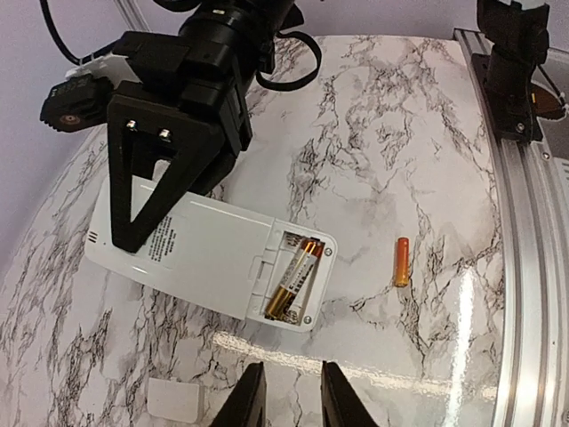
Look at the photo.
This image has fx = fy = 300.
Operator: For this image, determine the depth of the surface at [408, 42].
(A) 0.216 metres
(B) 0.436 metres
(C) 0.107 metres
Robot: B
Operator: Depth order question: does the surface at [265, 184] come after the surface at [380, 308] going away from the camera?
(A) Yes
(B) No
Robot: A
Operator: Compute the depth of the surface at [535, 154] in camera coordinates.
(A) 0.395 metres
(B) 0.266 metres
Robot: B
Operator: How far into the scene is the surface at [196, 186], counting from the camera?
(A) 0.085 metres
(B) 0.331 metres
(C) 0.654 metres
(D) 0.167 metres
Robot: D
